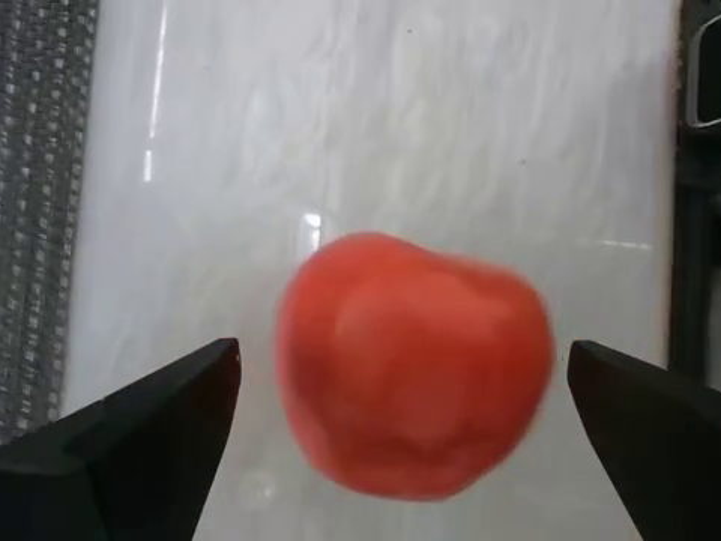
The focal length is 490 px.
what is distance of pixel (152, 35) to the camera Looks like 6.5 in.
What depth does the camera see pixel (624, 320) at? Roughly 7.7 in.
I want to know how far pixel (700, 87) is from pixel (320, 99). It comes to 5.9 in.
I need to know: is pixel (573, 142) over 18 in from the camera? no
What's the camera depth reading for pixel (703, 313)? I'd say 8.0 in.
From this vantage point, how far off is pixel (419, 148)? 7.2 in.
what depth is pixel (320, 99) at Approximately 6.9 in.
